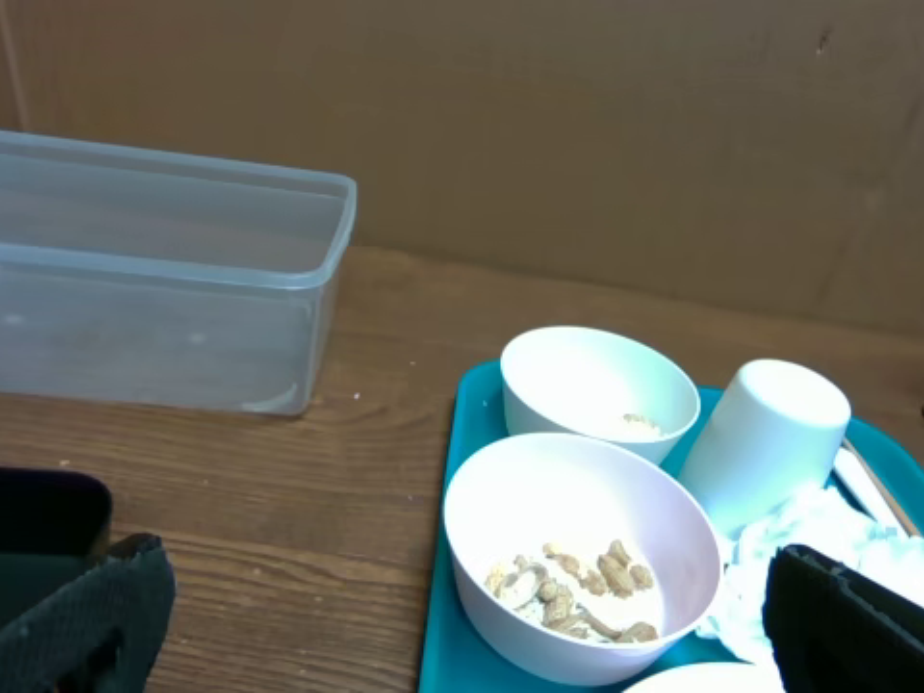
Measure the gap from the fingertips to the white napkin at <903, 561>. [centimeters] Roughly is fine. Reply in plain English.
approx 28 centimetres
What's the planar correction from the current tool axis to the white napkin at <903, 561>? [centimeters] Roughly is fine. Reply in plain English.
The gripper should go 20 centimetres to the right and 14 centimetres down.
